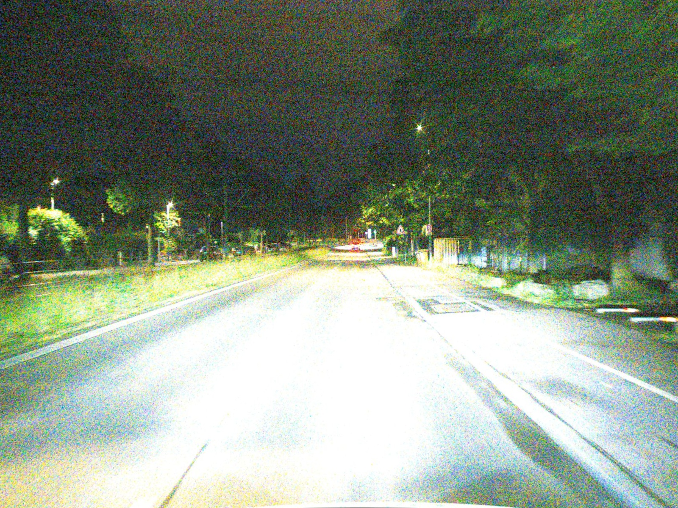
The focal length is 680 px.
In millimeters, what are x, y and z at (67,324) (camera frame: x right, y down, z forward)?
(-4679, 1158, 11918)

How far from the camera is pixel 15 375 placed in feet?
26.3

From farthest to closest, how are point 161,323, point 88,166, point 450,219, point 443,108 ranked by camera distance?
1. point 450,219
2. point 88,166
3. point 443,108
4. point 161,323

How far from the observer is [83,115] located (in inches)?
1234

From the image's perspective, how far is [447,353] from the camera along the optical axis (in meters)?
10.0

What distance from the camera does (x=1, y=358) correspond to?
861cm

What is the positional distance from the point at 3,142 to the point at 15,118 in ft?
4.17

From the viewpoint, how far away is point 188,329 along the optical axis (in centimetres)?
1241

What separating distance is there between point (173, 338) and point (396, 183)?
147ft

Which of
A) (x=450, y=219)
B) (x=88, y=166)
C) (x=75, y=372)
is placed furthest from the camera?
(x=450, y=219)

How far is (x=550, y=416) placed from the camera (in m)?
5.94

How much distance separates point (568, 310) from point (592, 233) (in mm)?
17757

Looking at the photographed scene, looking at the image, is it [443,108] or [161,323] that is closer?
[161,323]

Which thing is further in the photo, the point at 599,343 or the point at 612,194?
the point at 612,194

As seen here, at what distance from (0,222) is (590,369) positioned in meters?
47.0

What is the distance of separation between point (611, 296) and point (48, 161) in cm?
2772

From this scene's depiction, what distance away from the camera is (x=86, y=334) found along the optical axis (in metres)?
11.3

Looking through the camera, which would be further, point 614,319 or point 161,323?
point 161,323

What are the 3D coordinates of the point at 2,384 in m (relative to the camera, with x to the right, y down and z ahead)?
(-3.61, 1.34, 7.45)

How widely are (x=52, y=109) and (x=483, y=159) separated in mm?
18169

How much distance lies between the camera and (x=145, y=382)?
7.72 meters

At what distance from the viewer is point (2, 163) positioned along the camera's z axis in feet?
96.3

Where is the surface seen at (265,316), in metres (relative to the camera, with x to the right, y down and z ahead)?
(-1.59, 1.30, 14.95)
